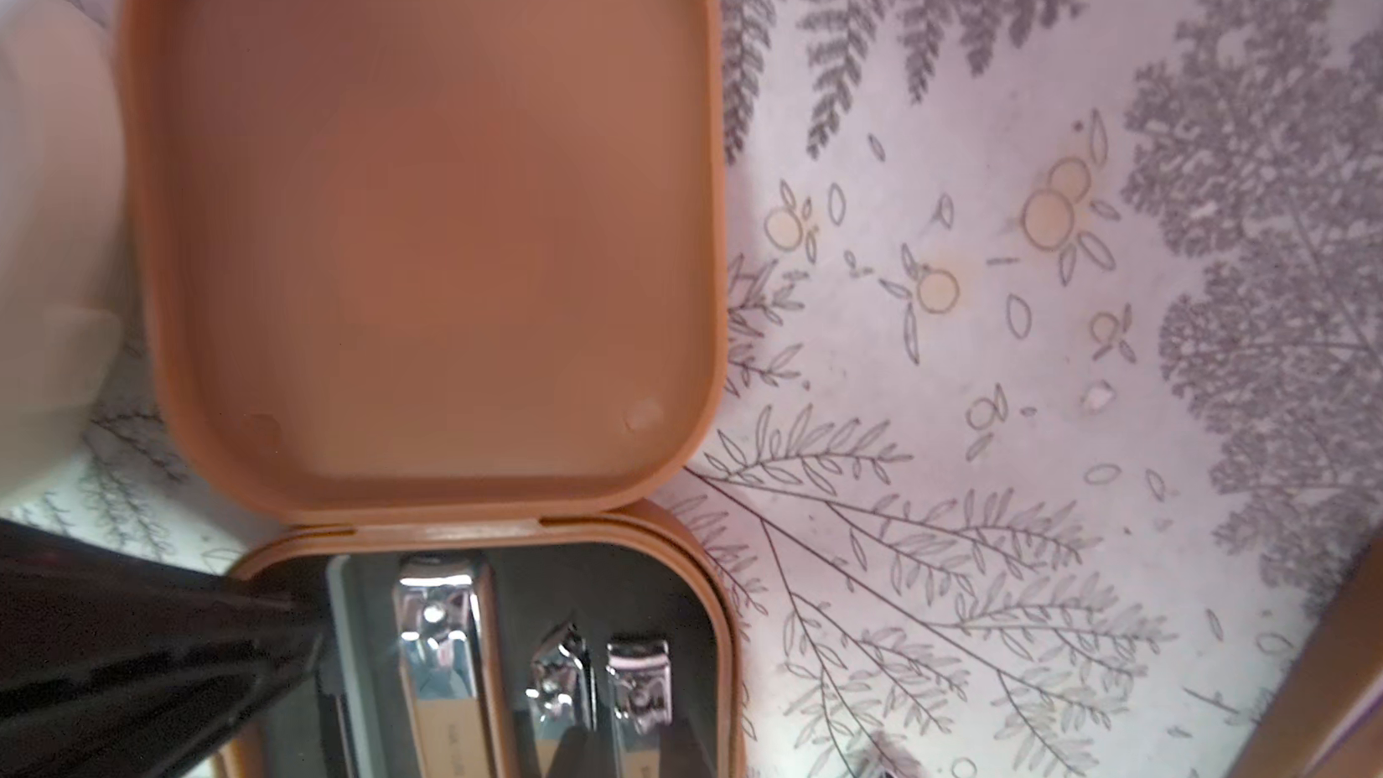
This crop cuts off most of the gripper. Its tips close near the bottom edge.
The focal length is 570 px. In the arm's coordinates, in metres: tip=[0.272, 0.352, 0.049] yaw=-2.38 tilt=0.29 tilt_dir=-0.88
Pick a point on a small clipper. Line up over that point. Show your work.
Small clipper: pixel (637, 658)
Spot straight below the gripper: (626, 682)
Error right in the image: about 0.003 m
Error up in the image: about 0.004 m
Image right, in the arm's axes = (cos(yaw), sin(yaw)) = (cos(-2.38), sin(-2.38)) = (-0.724, -0.690)
Image up, in the arm's axes = (-sin(yaw), cos(yaw)) = (0.690, -0.724)
Move = error right * image right + error up * image up = 0.003 * (-0.724, -0.690) + 0.004 * (0.690, -0.724) = (0.001, -0.005) m
New position = tip + move = (0.272, 0.352) + (0.001, -0.005) = (0.273, 0.347) m
Length of the move = sqrt(0.001^2 + (-0.005)^2) = 0.005 m
Lined up to begin with (within 0.02 m)? 0.005 < 0.02, so yes
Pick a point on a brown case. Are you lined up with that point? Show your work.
Brown case: pixel (425, 152)
Spot straight below the gripper: (626, 682)
Error right in the image: about -0.039 m
Error up in the image: about 0.100 m
Image right, in the arm's axes = (cos(yaw), sin(yaw)) = (cos(-2.38), sin(-2.38)) = (-0.724, -0.690)
Image up, in the arm's axes = (-sin(yaw), cos(yaw)) = (0.690, -0.724)
Move = error right * image right + error up * image up = -0.039 * (-0.724, -0.690) + 0.100 * (0.690, -0.724) = (0.097, -0.045) m
New position = tip + move = (0.272, 0.352) + (0.097, -0.045) = (0.369, 0.307) m
Length of the move = sqrt(0.097^2 + (-0.045)^2) = 0.107 m
Lined up (within 0.02 m)? 0.107 >= 0.02, so no
